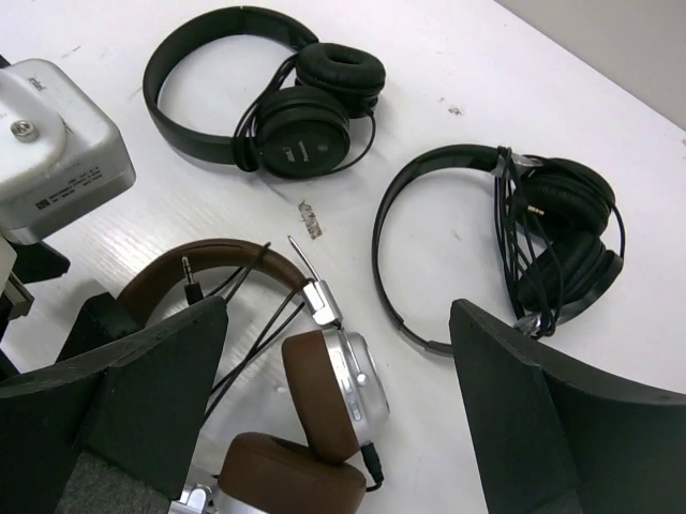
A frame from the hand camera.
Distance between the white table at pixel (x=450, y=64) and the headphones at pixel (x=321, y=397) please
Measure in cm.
About 32.1 cm apart.
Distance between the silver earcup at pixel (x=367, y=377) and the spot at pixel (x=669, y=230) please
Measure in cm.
About 31.4 cm apart.
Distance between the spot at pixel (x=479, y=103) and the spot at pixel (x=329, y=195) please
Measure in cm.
About 16.8 cm apart.
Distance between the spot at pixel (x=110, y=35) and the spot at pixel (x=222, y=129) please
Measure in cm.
About 12.8 cm apart.
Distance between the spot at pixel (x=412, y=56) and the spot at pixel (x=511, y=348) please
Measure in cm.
About 35.2 cm apart.
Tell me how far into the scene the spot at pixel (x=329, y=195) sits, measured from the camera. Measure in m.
The camera is 0.326 m from the spot at pixel (x=329, y=195).
